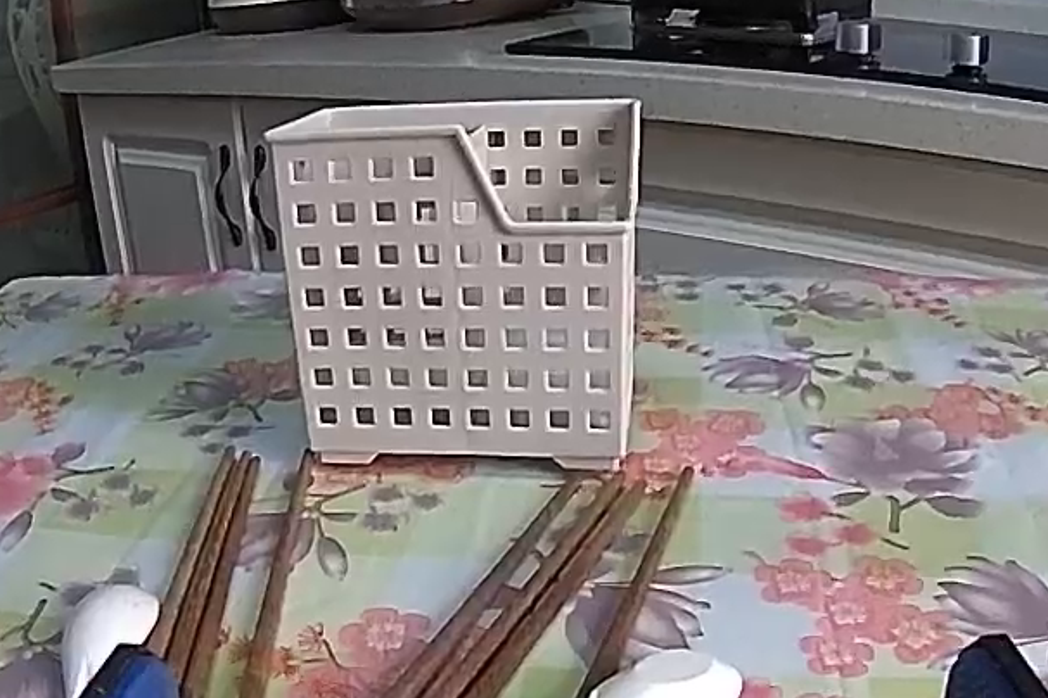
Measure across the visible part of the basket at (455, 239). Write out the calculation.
Actual size ≈ 14.3 cm
Opposite edges: (287, 282), (632, 282)
Size in the image = 632 − 287 = 345 px
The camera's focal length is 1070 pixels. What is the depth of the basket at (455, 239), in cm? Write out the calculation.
Depth = focal length × actual size ÷ size in the image = 1070 × 14.3 ÷ 345 = 44.4 cm
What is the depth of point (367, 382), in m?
0.454
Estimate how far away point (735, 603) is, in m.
0.378
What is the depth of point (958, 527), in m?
0.415
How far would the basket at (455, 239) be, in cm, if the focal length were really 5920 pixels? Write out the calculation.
Depth = focal length × actual size ÷ size in the image = 5920 × 14.3 ÷ 345 = 245.4 cm
